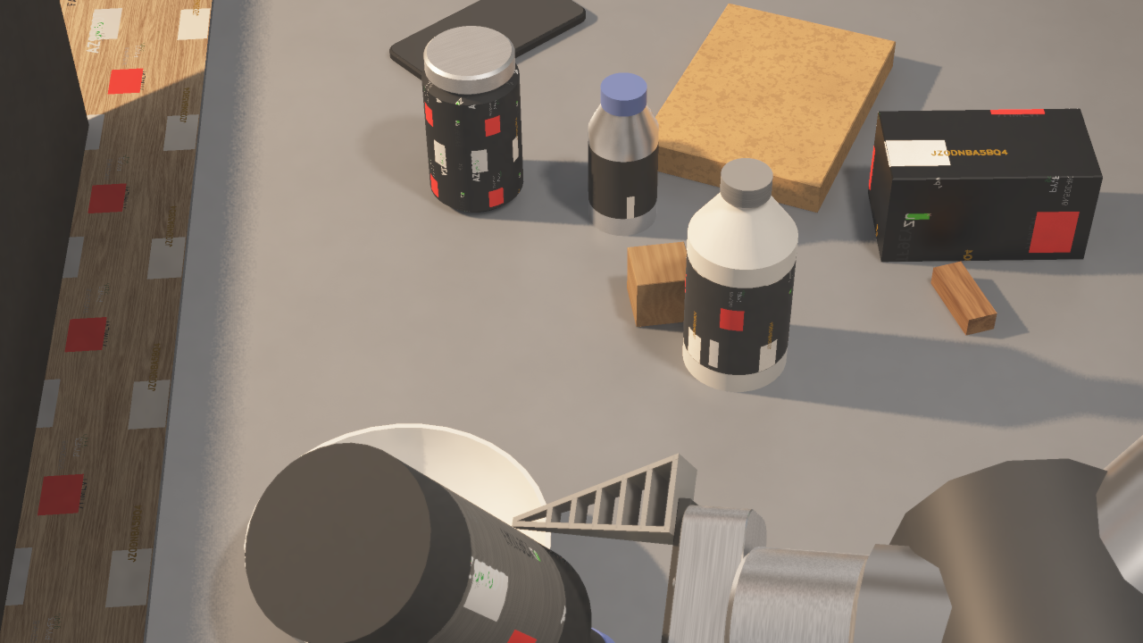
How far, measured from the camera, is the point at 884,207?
1236 mm

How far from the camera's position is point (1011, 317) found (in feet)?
3.984

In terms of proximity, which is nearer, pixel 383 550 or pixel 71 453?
pixel 383 550

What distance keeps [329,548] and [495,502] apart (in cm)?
37.7

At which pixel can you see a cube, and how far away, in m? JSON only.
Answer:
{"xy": [657, 283], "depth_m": 1.187}

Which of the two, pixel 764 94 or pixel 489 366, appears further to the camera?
pixel 764 94

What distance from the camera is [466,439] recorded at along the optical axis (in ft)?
3.533

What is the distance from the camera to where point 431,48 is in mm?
1236

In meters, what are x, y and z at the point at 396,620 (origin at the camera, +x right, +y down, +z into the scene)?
(-0.064, 0.109, 0.687)

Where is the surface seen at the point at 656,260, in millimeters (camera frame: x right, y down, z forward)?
(54, -39, 1203)

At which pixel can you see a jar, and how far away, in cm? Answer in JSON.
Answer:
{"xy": [472, 119], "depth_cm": 123.2}

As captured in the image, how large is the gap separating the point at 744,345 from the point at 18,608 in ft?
3.134

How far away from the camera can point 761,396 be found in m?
1.166

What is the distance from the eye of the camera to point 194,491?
111.5cm

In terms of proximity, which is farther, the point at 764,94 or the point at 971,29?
the point at 971,29

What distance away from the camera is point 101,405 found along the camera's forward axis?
2.000m

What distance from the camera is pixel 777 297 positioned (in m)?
1.123

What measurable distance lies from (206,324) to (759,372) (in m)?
0.357

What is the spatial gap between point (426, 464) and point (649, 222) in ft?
0.913
